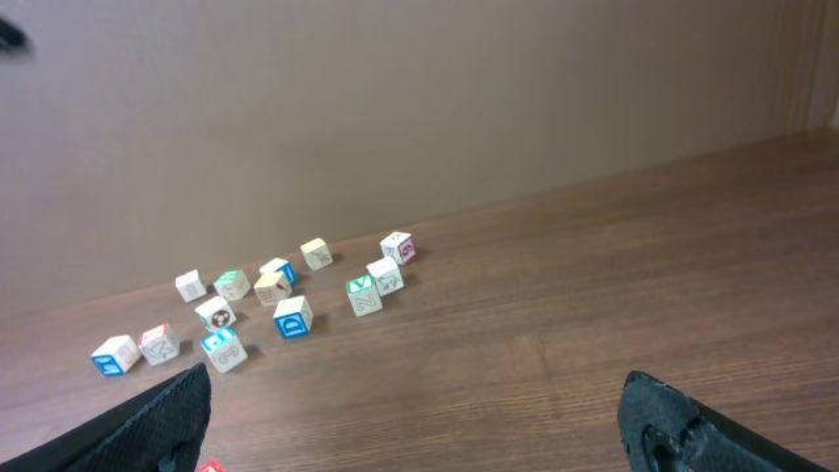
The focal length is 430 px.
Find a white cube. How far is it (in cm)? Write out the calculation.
Location: (114, 355)
Edges: (104, 344), (128, 368)
Size in pixels = √((128 − 104)² + (368 − 344)²) = 34 px
Actual size ≈ 3.8 cm
Depth = focal length × actual size ÷ size in pixels = 430 × 3.8 ÷ 34 = 48.1 cm
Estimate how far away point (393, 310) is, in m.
0.450
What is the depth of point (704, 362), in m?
0.296
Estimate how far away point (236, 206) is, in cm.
63.0
